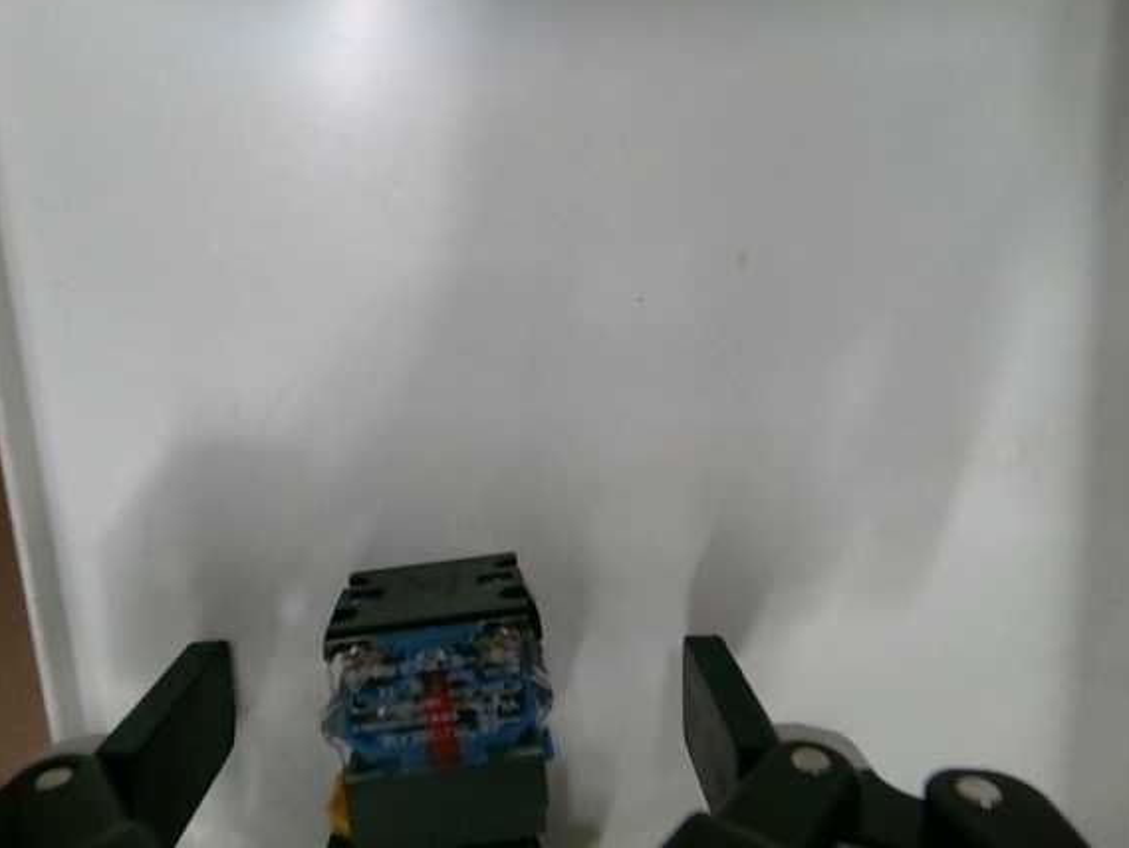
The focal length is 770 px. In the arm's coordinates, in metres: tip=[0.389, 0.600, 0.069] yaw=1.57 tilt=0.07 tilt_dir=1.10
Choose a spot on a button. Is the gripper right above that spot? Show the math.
Button: pixel (439, 700)
Spot straight below the gripper: (457, 654)
Error right in the picture ≈ -0.003 m
Error up in the picture ≈ 0.013 m (measured in the arm's xy plane; from this camera angle, the point appears below the landing spot)
Picture right, in the arm's axes = (cos(yaw), sin(yaw)) = (cos(1.57), sin(1.57)) = (0.001, 1.000)
Picture up, in the arm's axes = (-sin(yaw), cos(yaw)) = (-1.000, 0.001)
Move = error right · picture right + error up · picture up = -0.003 · (0.001, 1.000) + 0.013 · (-1.000, 0.001) = (-0.013, -0.003) m
New position = tip + move = (0.389, 0.600) + (-0.013, -0.003) = (0.376, 0.597) m
Length of the move = √((-0.013)² + (-0.003)²) = 0.013 m
Lined up (within 0.02 m)? 0.013 < 0.02, so yes
